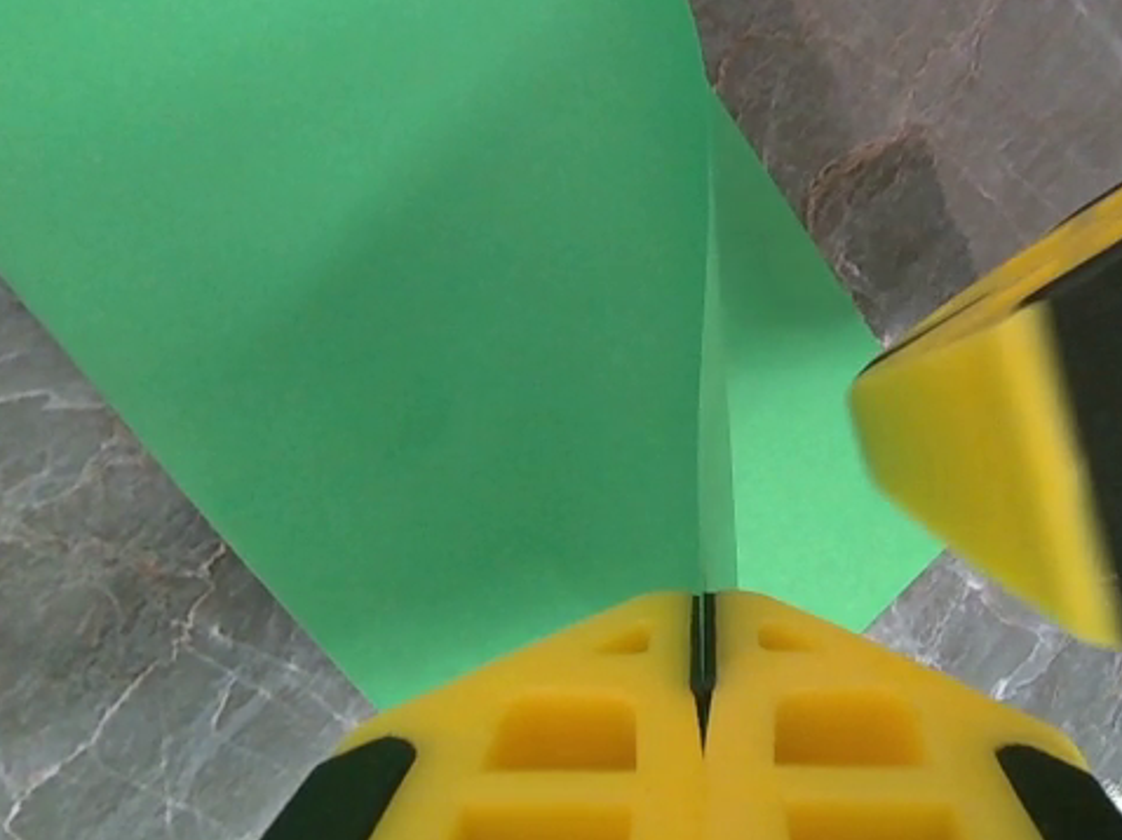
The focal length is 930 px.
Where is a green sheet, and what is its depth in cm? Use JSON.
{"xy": [343, 144], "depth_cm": 12.7}
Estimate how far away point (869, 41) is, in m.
0.159
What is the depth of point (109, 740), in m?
0.115
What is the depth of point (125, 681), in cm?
11.6
